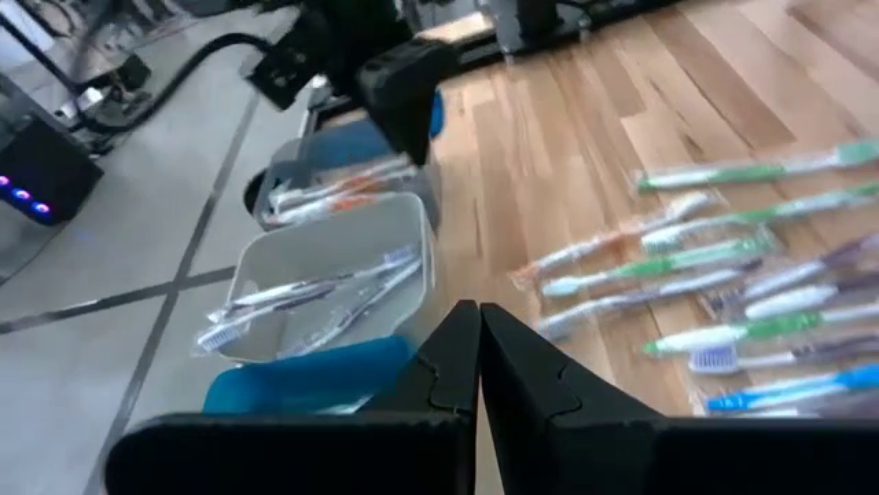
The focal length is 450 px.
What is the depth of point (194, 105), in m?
3.379
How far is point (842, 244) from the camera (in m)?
0.336
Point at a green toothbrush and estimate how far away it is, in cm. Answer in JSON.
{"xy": [746, 248], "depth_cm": 35.6}
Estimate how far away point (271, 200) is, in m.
0.512
